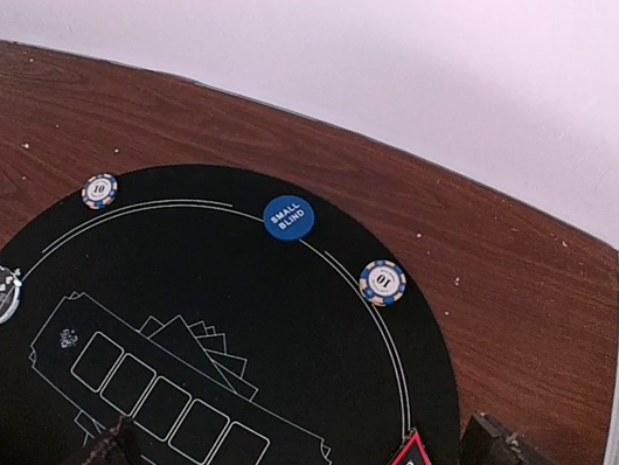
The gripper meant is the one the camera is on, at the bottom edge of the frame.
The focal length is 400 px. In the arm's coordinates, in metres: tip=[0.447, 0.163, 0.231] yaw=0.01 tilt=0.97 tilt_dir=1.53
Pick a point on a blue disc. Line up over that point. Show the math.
Blue disc: pixel (289, 214)
Where the gripper would land: (288, 451)
Offset right in the image ~ 0.001 m
Offset up in the image ~ 0.212 m
Image right, in the arm's axes = (cos(yaw), sin(yaw)) = (cos(0.01), sin(0.01)) = (1.000, 0.010)
Image up, in the arm's axes = (-sin(yaw), cos(yaw)) = (-0.010, 1.000)
Move = offset right * image right + offset up * image up = 0.001 * (1.000, 0.010) + 0.212 * (-0.010, 1.000) = (-0.001, 0.212) m
Target = tip + move = (0.447, 0.163) + (-0.001, 0.212) = (0.446, 0.375) m
Distance to move = sqrt((-0.001)**2 + 0.212**2) = 0.212 m
Lined up before moving (within 0.02 m)? 0.212 >= 0.02, so no
